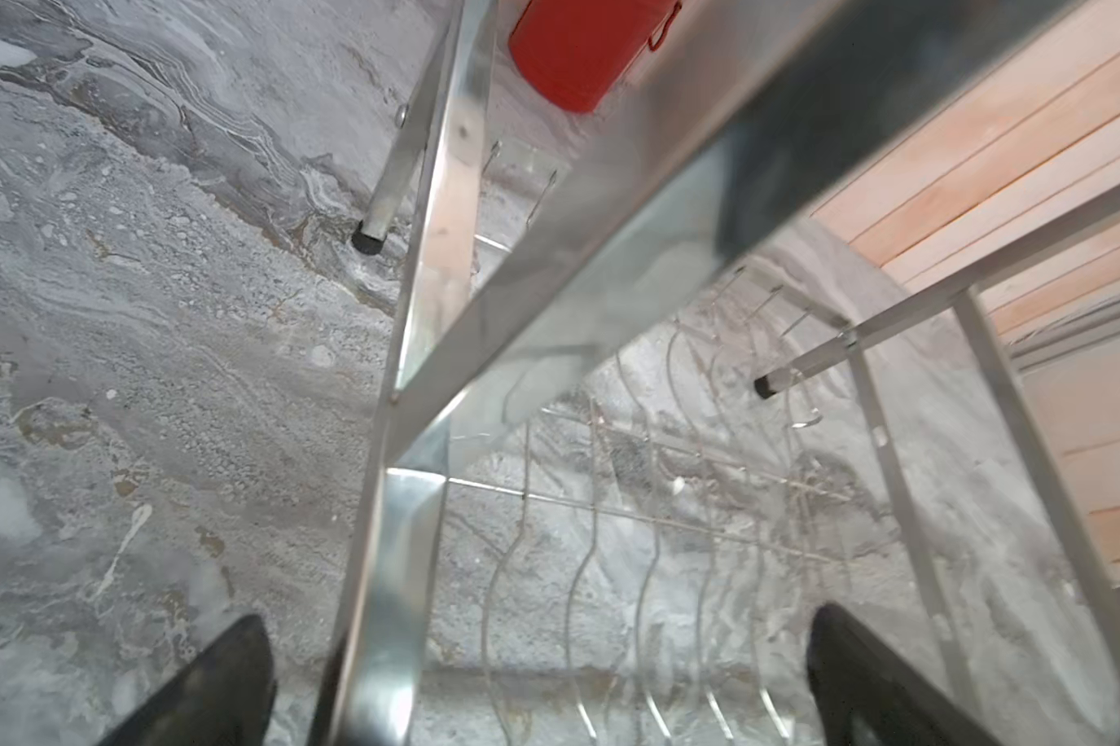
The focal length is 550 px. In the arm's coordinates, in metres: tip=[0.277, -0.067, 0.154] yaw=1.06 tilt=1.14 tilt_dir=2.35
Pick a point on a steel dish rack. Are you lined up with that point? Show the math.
Steel dish rack: at (612, 500)
Where the gripper would land, going straight down: (324, 688)
Gap right in the image ~ 0.137 m
Gap up in the image ~ 0.083 m
Image right, in the arm's axes = (cos(yaw), sin(yaw)) = (cos(1.06), sin(1.06)) = (0.489, 0.872)
Image up, in the arm's axes = (-sin(yaw), cos(yaw)) = (-0.872, 0.489)
Move = gap right * image right + gap up * image up = 0.137 * (0.489, 0.872) + 0.083 * (-0.872, 0.489) = (-0.005, 0.160) m
Goal = tip + move = (0.277, -0.067) + (-0.005, 0.160) = (0.272, 0.093) m
Distance to move = sqrt((-0.005)**2 + 0.160**2) = 0.160 m
Lined up (within 0.02 m)? 0.160 >= 0.02, so no
